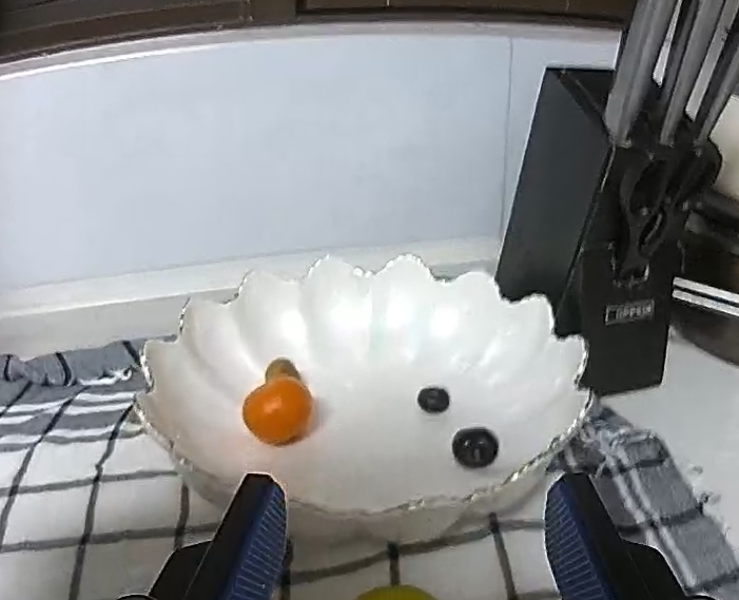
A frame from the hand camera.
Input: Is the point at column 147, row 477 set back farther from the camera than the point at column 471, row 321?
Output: No
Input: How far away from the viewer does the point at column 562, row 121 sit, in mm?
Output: 417
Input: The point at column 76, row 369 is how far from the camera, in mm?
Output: 507
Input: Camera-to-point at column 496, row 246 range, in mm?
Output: 601
